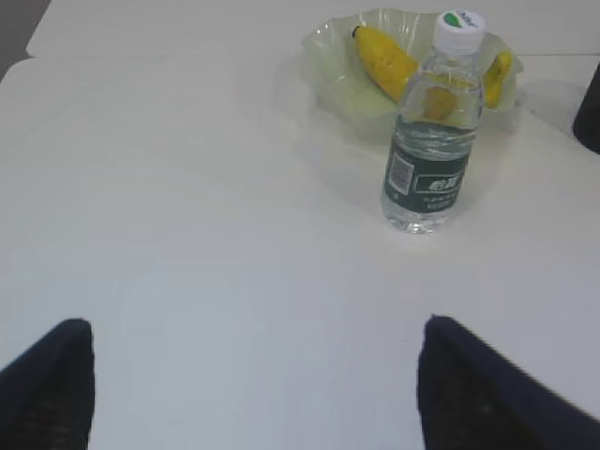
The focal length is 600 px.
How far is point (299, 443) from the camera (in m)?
0.372
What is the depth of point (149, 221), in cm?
51.5
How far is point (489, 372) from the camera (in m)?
0.094
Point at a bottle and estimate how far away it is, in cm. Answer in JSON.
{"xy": [440, 107], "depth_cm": 42.3}
